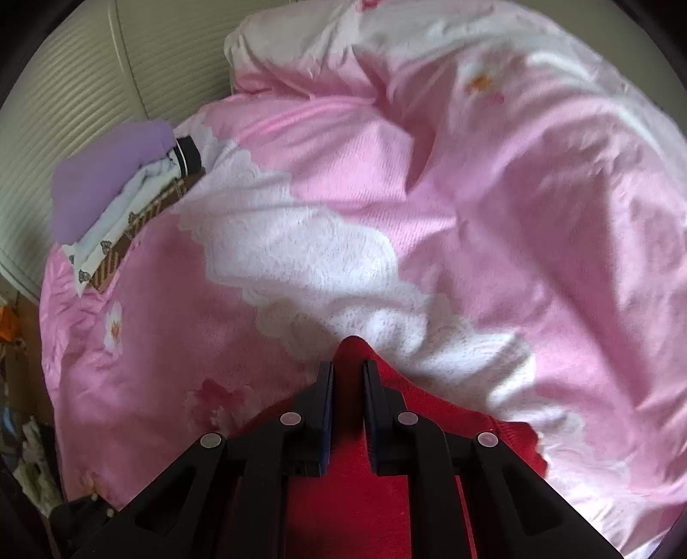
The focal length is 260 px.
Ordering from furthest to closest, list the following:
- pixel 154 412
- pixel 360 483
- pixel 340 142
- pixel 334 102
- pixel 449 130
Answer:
pixel 334 102
pixel 340 142
pixel 449 130
pixel 154 412
pixel 360 483

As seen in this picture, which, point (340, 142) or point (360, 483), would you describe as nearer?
point (360, 483)

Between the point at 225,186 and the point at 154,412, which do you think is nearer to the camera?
the point at 154,412

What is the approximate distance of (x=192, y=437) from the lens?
0.153 metres

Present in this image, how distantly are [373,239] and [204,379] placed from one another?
17.7 cm

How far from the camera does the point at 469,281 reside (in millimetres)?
187

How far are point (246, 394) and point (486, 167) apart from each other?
0.861 feet

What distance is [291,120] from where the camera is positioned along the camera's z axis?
28.9 cm

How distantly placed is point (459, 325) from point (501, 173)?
13.4 centimetres

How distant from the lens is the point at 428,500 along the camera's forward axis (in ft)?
0.142

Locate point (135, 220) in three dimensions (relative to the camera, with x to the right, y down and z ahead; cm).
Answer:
(-27.4, -9.6, 25.0)

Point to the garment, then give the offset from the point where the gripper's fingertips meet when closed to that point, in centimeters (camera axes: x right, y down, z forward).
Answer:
(365, 495), offset (0.7, 5.0, -3.9)

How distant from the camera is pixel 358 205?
24.0 cm

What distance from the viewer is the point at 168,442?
0.490 ft

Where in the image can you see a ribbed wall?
[86, 78]

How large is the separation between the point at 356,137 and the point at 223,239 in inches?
6.75

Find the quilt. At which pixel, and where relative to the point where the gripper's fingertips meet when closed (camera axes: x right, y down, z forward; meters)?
(472, 215), offset (0.116, -0.110, 0.089)

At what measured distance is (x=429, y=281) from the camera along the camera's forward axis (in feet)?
0.655

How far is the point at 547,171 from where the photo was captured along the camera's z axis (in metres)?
0.143

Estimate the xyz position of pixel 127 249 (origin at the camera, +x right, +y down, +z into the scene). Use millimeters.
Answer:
(-292, -60, 258)
